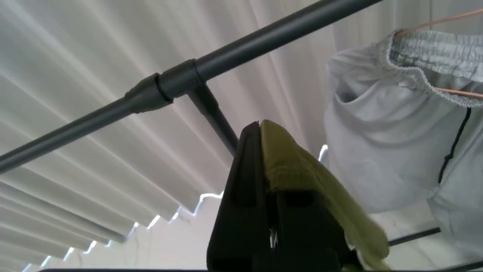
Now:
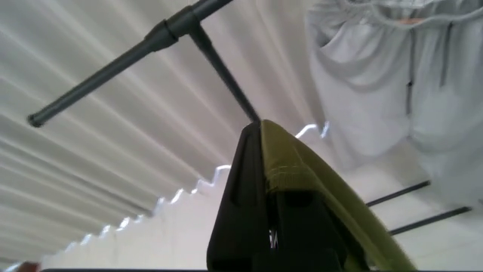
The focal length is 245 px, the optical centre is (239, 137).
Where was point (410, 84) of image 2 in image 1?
[449, 157]
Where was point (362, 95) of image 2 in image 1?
[380, 152]
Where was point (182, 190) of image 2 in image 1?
[160, 217]
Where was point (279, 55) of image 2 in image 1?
[279, 84]
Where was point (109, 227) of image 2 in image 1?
[72, 250]
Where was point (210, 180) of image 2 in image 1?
[192, 209]
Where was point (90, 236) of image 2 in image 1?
[50, 258]
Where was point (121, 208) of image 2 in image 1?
[91, 233]
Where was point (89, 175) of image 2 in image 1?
[55, 198]
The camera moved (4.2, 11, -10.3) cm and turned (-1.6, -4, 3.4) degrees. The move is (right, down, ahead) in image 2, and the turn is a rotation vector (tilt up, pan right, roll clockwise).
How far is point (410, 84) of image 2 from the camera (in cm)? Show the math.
In image 1: (449, 157)
Lens distortion: small
With the camera's turn undone = (449, 157) rotated by (1.6, 4, -3.4) degrees = (481, 137)
Disparity in x = 481 − 410 = 71 px
Pixels from centre = 481 − 239 = 242 px
Depth = (focal length × move right − pixels from centre × move ahead) ÷ disparity = (245 × 4.2 − 242 × (-10.3)) ÷ 71 = (1029 − (-2492.6)) ÷ 71 = 3521.6 ÷ 71 = 49.6 cm
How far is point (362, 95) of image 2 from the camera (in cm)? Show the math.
In image 1: (380, 152)
Lens distortion: small
With the camera's turn undone = (380, 152) rotated by (1.6, 4, -3.4) degrees = (404, 136)
Disparity in x = 404 − 362 = 42 px
Pixels from centre = 404 − 239 = 165 px
Depth = (focal length × move right − pixels from centre × move ahead) ÷ disparity = (245 × 4.2 − 165 × (-10.3)) ÷ 42 = (1029 − (-1699.5)) ÷ 42 = 2728.5 ÷ 42 = 65.0 cm
